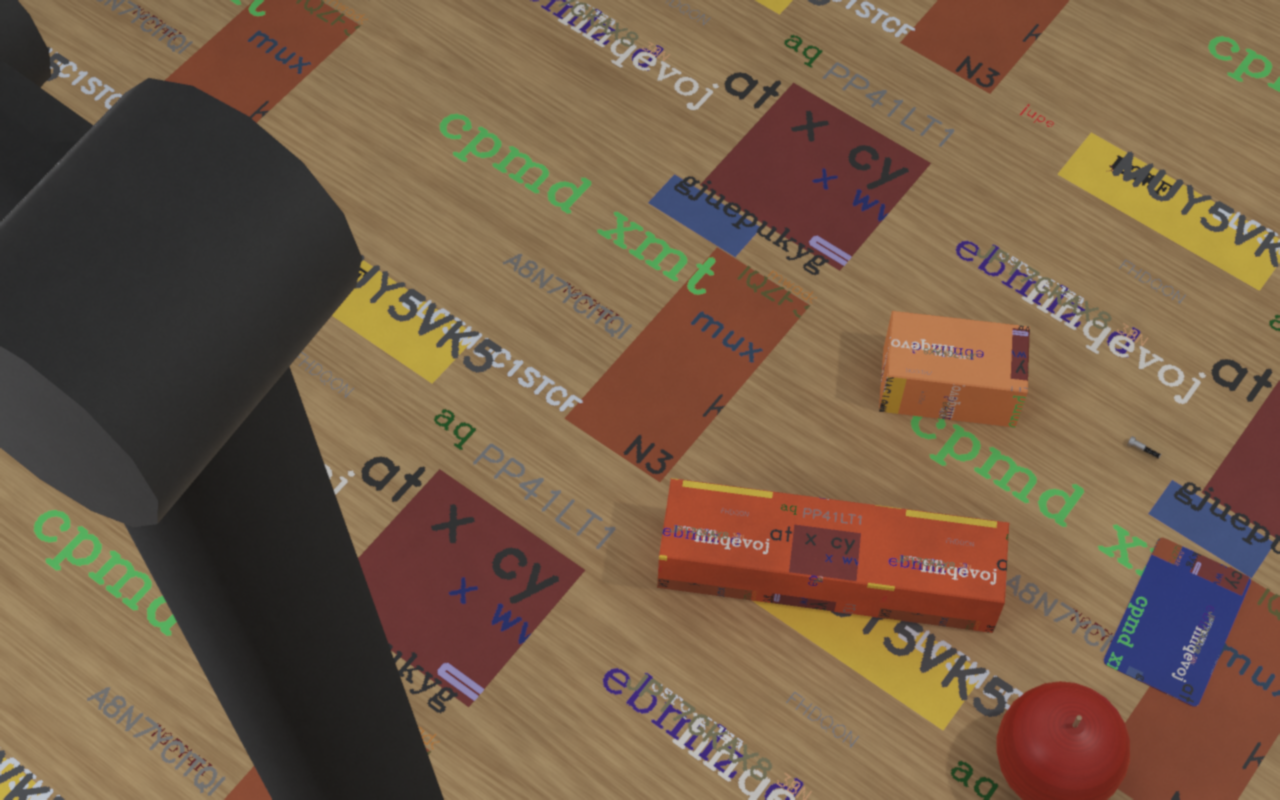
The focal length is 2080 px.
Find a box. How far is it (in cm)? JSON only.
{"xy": [955, 369], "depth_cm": 115.1}
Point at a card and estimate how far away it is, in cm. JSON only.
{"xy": [1177, 621], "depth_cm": 112.0}
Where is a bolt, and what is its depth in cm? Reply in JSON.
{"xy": [1142, 447], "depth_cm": 116.9}
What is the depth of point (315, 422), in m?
1.173
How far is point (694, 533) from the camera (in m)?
1.098
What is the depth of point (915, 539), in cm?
109.8
